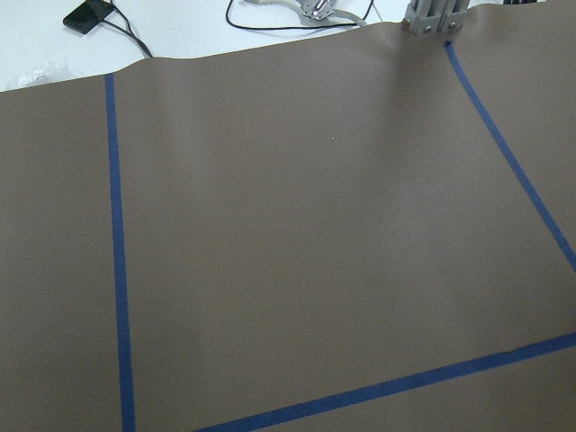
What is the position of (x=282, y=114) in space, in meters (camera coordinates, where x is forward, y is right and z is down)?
(0.459, -0.006, -0.113)

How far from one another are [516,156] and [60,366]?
46.9 centimetres

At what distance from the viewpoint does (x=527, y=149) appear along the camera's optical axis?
17.11 inches

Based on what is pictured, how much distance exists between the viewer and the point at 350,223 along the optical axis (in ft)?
1.304

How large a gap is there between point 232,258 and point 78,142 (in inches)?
8.57

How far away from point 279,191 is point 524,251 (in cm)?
23.4

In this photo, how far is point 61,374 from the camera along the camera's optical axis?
33.8 cm

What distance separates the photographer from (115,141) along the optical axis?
44.5 centimetres

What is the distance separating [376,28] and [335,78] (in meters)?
0.098

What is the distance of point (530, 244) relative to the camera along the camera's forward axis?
1.265ft

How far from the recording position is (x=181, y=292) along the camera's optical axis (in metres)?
0.368

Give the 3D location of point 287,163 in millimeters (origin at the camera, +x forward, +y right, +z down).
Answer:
(429, -1, -56)

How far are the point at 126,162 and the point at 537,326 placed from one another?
0.414 meters

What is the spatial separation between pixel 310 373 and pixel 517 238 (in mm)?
228

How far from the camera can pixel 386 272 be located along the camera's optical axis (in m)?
0.375

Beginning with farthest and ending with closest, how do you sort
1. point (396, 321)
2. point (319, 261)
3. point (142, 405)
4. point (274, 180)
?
1. point (274, 180)
2. point (319, 261)
3. point (396, 321)
4. point (142, 405)

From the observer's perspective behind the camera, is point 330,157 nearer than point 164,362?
No

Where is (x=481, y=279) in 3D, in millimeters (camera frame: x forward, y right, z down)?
(371, 172, 55)

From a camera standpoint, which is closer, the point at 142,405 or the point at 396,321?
the point at 142,405

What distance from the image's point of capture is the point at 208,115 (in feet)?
1.509

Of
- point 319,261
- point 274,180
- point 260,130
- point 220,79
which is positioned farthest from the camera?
point 220,79

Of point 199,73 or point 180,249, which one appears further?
point 199,73

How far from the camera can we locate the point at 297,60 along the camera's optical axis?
496 mm
